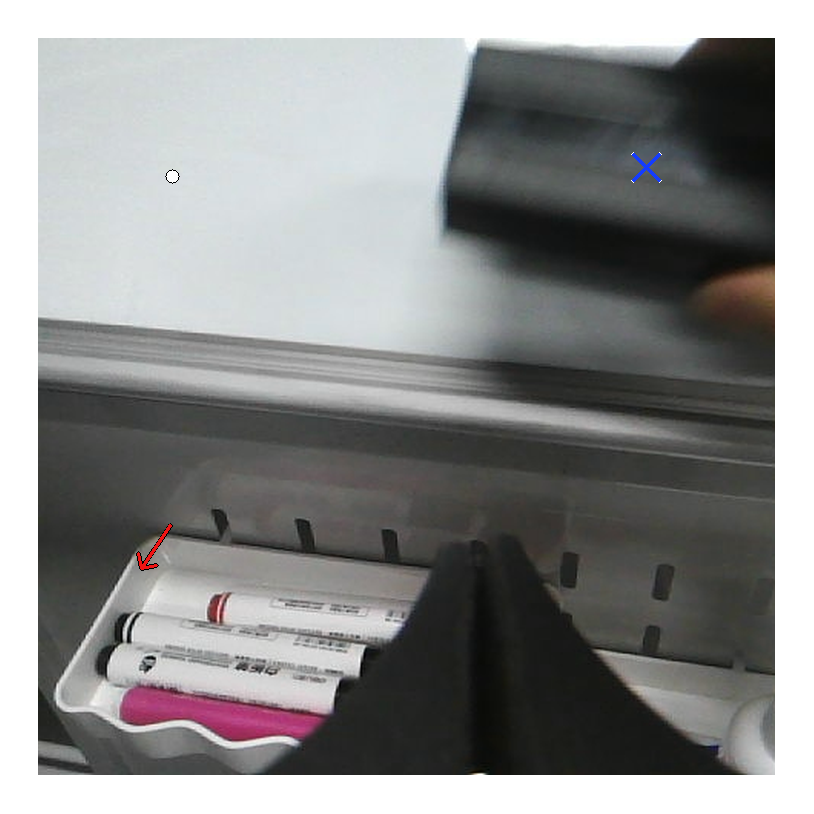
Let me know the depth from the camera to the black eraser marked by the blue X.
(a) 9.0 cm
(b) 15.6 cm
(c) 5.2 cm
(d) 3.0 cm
b
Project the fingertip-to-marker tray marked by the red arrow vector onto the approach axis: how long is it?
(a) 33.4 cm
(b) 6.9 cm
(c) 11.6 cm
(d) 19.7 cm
d
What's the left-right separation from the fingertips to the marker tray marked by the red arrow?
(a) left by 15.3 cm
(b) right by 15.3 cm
a
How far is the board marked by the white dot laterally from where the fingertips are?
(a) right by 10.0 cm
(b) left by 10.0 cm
b
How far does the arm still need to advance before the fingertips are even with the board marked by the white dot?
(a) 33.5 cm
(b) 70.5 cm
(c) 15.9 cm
c
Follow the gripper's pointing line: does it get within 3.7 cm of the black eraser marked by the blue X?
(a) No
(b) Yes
a
